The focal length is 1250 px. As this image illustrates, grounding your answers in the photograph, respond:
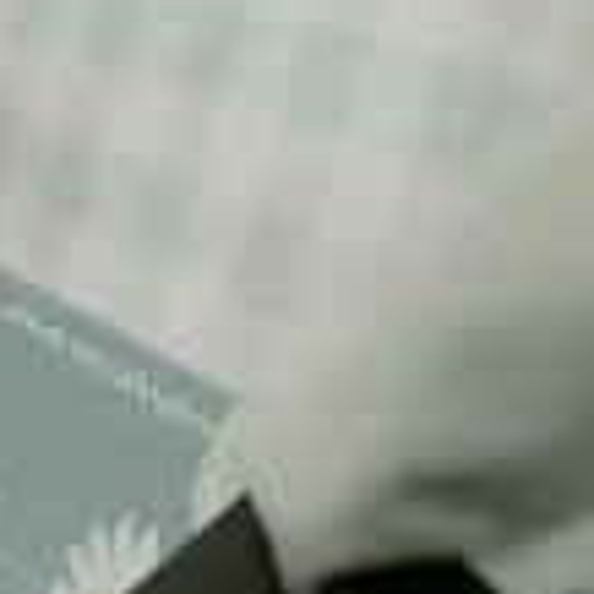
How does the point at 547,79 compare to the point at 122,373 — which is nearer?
the point at 547,79

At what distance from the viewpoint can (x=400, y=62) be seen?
49.6 cm

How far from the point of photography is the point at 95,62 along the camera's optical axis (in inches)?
25.20

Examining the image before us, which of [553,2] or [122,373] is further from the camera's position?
[122,373]

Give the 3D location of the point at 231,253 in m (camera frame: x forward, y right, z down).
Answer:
(0.556, -0.029, -0.019)

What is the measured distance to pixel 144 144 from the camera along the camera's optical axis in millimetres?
606

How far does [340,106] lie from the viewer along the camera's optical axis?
516 mm

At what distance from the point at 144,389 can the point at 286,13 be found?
0.609 feet

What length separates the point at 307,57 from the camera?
53.2 cm

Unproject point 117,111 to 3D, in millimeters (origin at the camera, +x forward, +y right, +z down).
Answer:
(623, -90, -93)

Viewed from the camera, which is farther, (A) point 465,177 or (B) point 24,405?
(B) point 24,405

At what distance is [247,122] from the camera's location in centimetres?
55.5

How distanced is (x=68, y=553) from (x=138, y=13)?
269 millimetres

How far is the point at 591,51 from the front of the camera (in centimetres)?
43.4

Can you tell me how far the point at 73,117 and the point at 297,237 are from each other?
18.2 cm

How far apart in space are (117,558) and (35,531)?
6.7 cm

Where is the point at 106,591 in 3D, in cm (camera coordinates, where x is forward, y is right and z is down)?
(59.1, -9.0, 13.9)

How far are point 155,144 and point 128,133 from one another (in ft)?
0.07

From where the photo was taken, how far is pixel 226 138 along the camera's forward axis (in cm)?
56.5

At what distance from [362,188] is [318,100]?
4.8 cm

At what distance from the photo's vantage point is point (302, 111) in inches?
20.95
